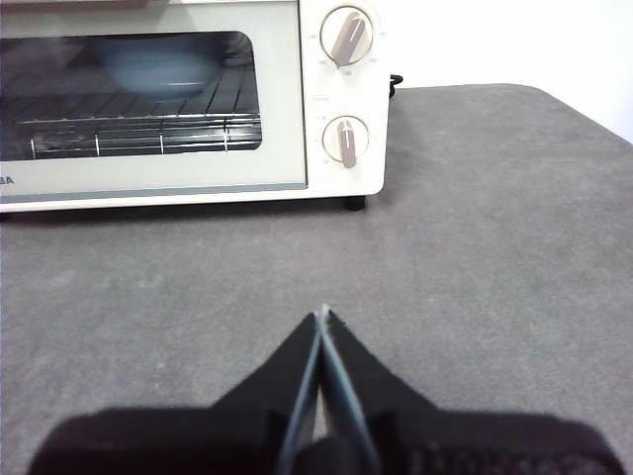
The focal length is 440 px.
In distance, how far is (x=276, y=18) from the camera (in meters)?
0.299

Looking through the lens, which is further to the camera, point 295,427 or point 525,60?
point 525,60

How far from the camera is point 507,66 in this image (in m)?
0.734

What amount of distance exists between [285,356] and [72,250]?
0.317 metres

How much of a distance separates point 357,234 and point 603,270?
0.620ft

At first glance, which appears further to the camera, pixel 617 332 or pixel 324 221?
pixel 324 221

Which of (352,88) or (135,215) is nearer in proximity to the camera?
(352,88)

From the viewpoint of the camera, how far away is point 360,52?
1.018ft

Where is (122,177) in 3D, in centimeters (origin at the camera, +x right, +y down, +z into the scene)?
(-16.0, -4.6, 35.4)

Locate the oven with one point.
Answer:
(187, 98)

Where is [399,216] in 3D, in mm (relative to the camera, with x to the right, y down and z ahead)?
(67, -18, 402)

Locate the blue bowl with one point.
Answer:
(158, 67)

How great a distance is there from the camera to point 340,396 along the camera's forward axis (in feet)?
0.307

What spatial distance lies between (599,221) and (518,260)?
109 mm

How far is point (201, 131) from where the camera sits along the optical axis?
342 mm

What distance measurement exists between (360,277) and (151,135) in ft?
0.626

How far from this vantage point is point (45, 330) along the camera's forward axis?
28.2cm

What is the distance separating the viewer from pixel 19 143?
13.08 inches

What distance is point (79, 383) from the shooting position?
249mm
